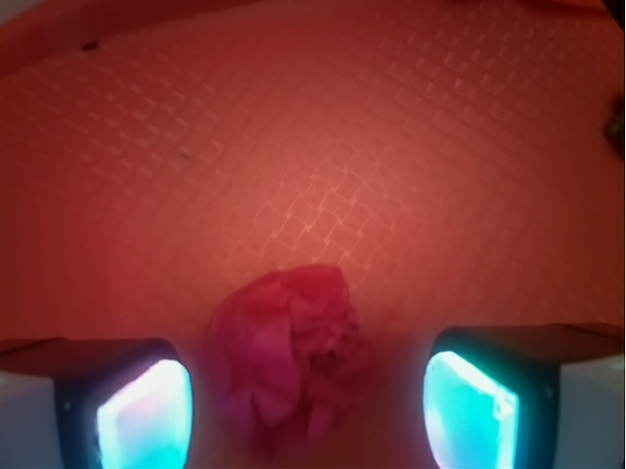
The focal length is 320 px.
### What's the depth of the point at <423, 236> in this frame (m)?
It's roughly 0.126 metres from the lens.

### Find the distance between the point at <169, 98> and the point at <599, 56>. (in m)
0.203 metres or so.

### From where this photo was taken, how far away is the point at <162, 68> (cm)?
13.2 centimetres, roughly.

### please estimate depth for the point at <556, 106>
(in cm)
13.3 centimetres or so.

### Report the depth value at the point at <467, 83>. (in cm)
Looks like 13.4 centimetres.

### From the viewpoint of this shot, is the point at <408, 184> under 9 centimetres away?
No

